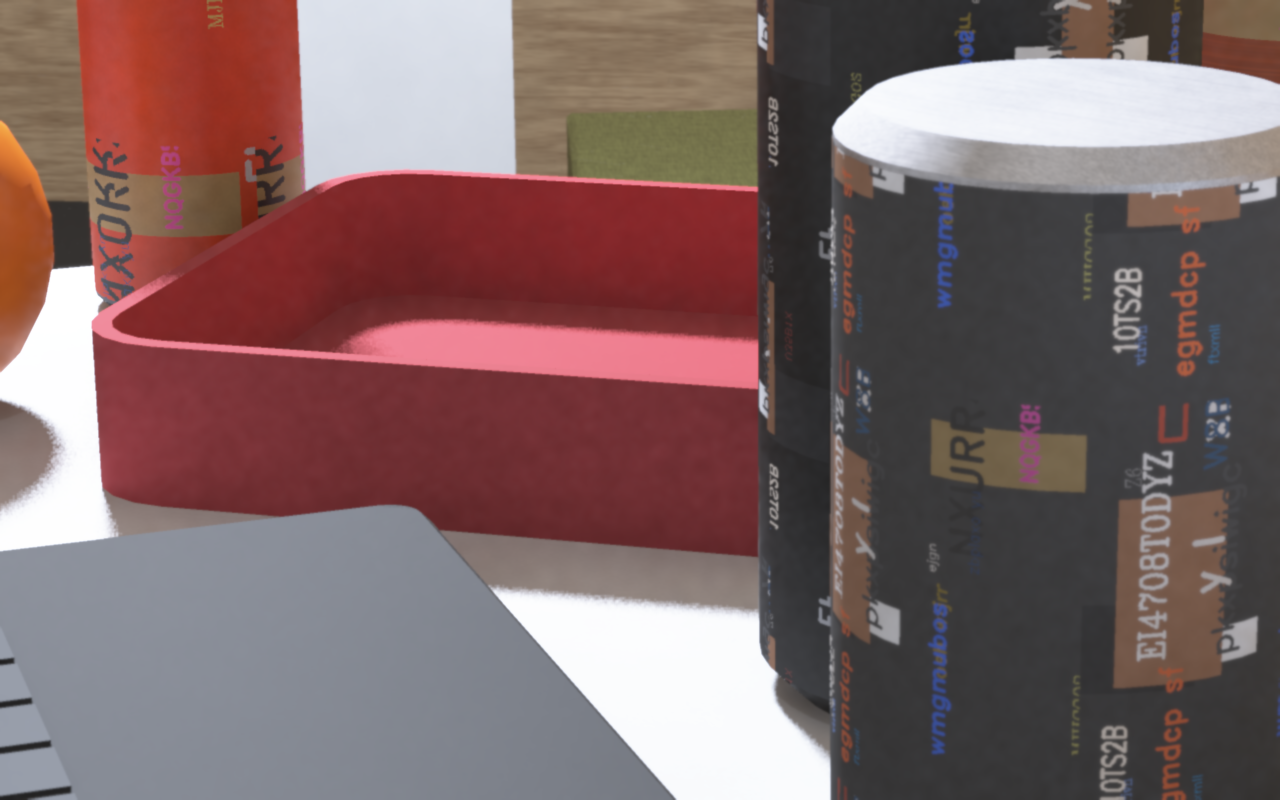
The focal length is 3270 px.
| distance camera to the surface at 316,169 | 2.320 m |
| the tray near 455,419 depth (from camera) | 0.636 m |
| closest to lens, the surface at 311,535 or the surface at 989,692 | the surface at 989,692 |
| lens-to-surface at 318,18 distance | 2.289 m |
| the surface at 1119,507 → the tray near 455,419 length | 0.242 m |
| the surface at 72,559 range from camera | 0.594 m |
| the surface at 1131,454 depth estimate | 0.413 m |
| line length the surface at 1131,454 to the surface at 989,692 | 0.037 m |
